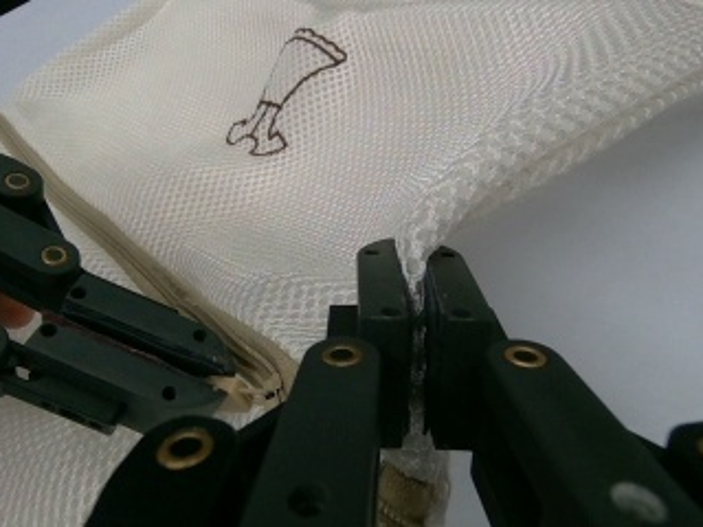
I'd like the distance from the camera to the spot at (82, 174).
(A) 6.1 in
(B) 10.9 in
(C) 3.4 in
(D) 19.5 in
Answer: (B)
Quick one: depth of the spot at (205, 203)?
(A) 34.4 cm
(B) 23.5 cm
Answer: (B)
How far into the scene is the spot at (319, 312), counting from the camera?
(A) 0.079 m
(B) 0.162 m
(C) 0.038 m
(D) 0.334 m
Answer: (B)
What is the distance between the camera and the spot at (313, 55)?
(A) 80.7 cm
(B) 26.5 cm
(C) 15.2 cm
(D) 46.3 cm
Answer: (B)
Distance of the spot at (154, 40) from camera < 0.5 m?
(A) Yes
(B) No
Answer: (A)
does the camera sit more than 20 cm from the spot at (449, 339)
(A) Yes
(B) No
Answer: (B)
